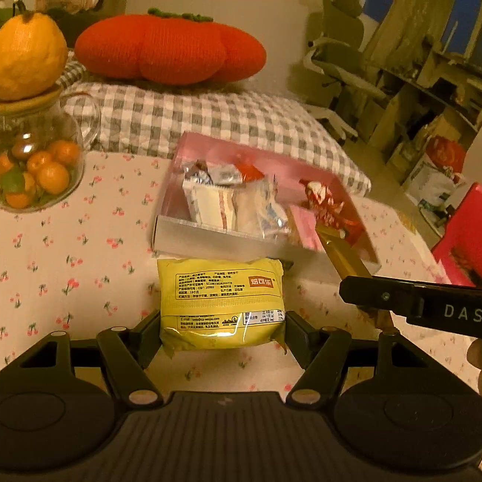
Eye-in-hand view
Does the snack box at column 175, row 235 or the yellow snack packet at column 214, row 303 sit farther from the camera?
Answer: snack box
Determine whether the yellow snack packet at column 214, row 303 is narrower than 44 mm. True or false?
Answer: False.
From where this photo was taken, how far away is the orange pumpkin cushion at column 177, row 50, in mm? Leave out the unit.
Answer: 319
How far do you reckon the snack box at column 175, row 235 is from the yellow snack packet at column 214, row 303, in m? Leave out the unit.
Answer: 0.12
